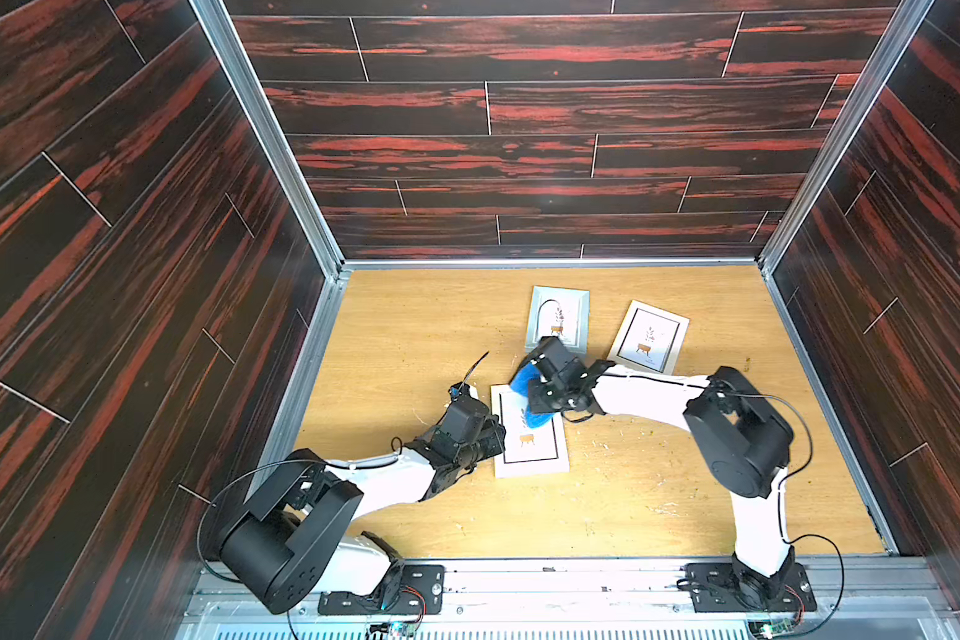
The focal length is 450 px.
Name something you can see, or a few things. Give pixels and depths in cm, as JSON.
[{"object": "aluminium front rail", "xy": [509, 598], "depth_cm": 75.1}]
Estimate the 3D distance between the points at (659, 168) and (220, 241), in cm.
89.3
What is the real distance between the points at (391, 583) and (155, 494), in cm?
37.5
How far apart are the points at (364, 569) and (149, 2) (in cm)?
87.3
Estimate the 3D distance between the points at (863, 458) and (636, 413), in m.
0.619
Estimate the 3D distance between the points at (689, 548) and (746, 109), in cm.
85.0
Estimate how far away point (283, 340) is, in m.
1.034
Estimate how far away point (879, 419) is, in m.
0.862
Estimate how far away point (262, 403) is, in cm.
95.1
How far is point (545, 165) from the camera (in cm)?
101.5
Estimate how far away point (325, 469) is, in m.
0.493
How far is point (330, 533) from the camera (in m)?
0.444
